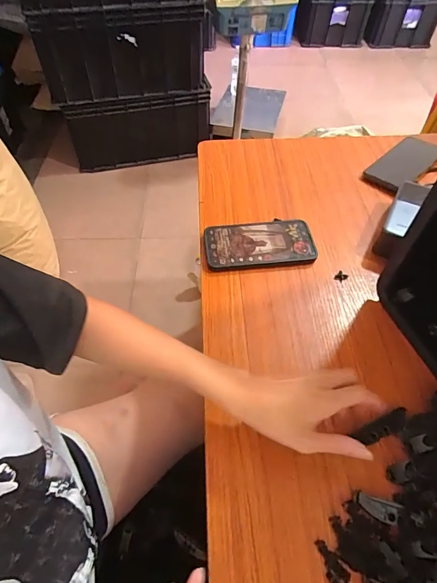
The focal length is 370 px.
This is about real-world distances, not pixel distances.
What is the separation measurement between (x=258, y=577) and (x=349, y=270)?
1.239 ft

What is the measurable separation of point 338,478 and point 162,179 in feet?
4.76

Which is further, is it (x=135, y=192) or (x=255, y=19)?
(x=135, y=192)

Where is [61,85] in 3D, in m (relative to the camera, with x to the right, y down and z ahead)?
(-0.597, -0.784, 1.333)

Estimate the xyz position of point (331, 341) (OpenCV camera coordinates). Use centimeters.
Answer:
(14.3, 6.1, 48.1)

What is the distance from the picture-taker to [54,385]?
40.56 inches

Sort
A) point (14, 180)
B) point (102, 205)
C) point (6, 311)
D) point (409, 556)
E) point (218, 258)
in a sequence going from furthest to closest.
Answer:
point (102, 205), point (14, 180), point (218, 258), point (409, 556), point (6, 311)

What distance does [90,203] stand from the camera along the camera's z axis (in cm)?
159.7

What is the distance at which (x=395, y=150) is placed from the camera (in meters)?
0.70

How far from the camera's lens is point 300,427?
0.34 metres

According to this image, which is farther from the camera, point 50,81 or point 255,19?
point 50,81

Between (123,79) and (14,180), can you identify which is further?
(123,79)

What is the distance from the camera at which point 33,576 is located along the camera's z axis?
39.6cm

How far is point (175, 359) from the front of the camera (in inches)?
14.46

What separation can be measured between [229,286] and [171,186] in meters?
1.17

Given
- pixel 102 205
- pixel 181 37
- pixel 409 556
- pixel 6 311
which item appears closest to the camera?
pixel 6 311

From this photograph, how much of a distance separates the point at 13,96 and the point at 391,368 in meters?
2.10

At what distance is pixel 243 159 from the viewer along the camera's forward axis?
67.5 cm

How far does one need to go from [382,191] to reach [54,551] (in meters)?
0.68

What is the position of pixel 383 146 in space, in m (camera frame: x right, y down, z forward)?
(0.320, -0.284, 0.705)

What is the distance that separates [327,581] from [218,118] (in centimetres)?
178.9

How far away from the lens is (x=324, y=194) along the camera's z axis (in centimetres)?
64.4

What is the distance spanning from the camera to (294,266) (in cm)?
54.2
